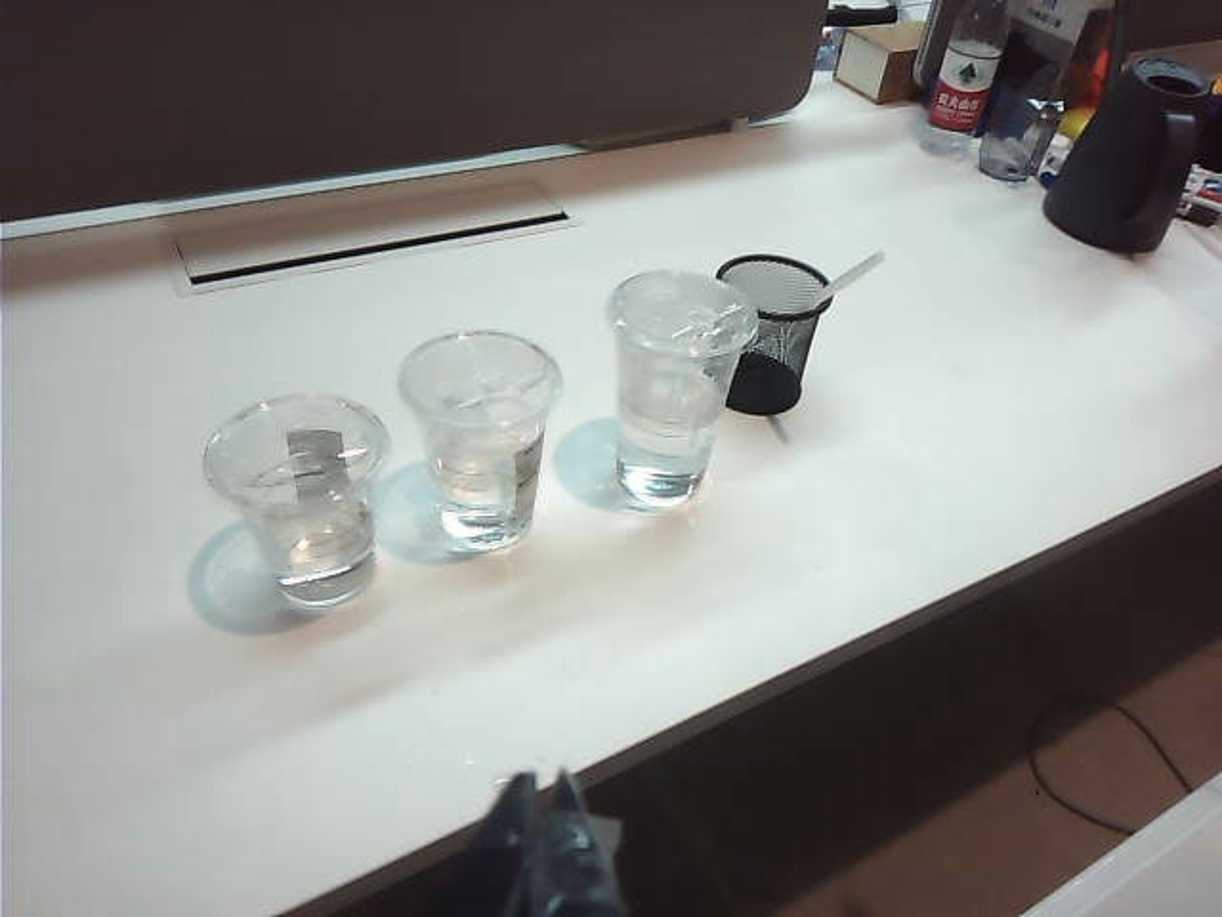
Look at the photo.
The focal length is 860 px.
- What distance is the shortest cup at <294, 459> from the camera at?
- The shortest cup at <294, 459> is at a depth of 0.482 meters.
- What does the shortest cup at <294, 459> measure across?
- Side to side, the width of the shortest cup at <294, 459> is about 0.087 meters.
